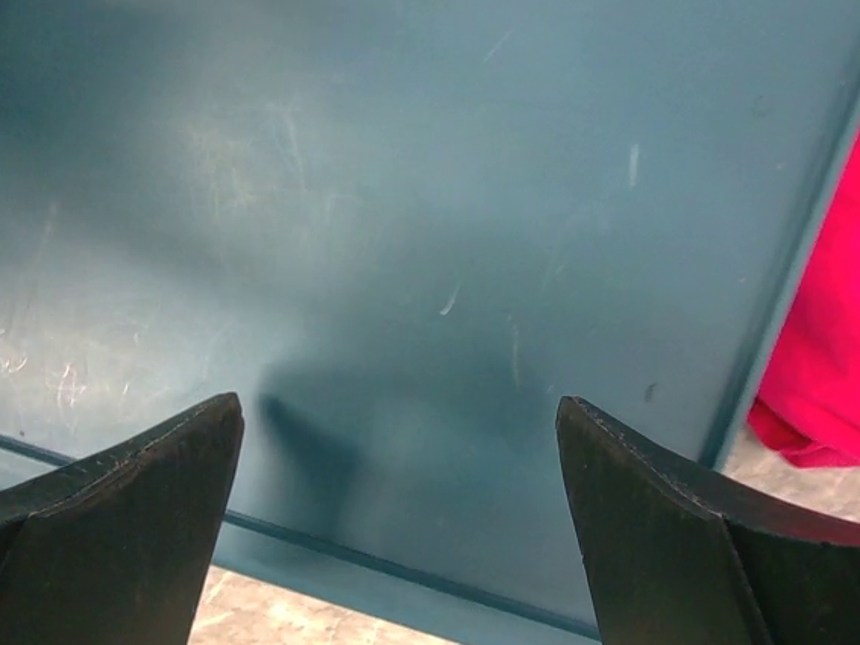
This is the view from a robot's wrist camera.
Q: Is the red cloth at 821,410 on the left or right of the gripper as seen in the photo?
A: That's right.
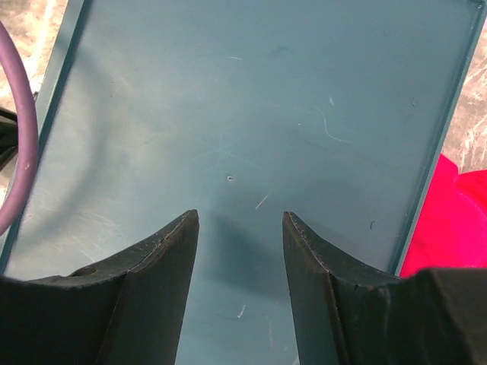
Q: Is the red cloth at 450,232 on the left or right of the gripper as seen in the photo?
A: That's right.
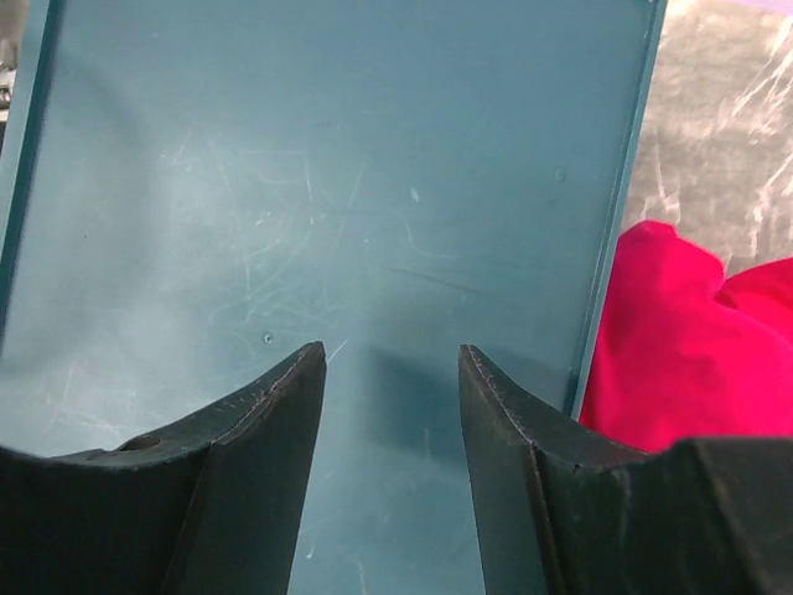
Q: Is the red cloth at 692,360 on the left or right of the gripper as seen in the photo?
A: That's right.
